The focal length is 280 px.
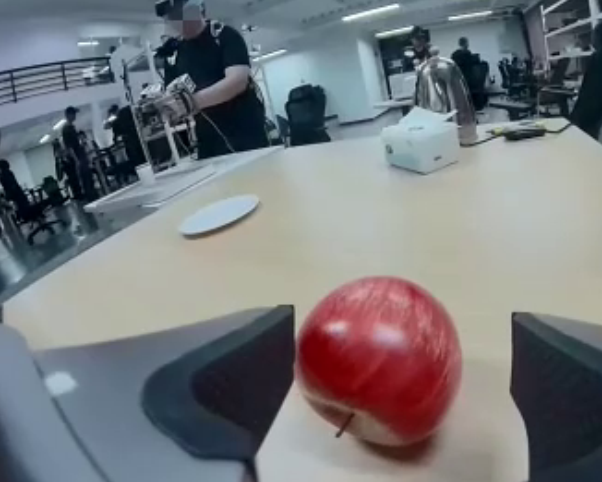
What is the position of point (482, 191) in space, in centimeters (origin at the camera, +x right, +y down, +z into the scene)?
(24.3, -6.1, 31.9)

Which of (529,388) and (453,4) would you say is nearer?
(529,388)

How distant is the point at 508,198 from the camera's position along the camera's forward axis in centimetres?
28.1

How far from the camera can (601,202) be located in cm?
19.2

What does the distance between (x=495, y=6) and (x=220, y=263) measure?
576.0 cm

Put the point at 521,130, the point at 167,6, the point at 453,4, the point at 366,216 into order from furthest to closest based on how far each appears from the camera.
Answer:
the point at 453,4 > the point at 167,6 > the point at 521,130 > the point at 366,216

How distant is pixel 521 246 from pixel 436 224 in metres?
0.105

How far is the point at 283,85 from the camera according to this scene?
516.7 centimetres

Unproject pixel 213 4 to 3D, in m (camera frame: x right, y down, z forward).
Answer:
(-1.654, -3.441, 3.522)

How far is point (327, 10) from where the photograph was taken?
13.635 ft

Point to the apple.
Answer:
(379, 362)

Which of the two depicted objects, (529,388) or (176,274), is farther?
(176,274)

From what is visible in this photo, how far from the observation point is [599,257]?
15.0 cm

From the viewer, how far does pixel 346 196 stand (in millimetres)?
461

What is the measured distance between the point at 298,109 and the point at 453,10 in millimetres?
3610

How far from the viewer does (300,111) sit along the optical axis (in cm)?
288.8

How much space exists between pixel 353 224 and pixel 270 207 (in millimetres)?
201

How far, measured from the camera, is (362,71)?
4.322 meters
